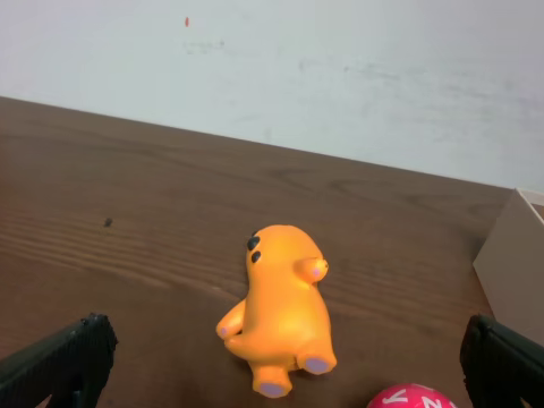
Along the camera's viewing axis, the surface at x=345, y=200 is 49.5cm out.
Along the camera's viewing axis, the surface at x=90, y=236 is 36.6cm out.
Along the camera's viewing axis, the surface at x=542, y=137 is 55.6cm out.
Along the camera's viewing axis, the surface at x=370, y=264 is 38.7cm out.
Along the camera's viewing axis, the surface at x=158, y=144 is 56.1cm out.
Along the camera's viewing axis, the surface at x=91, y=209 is 40.2cm out.
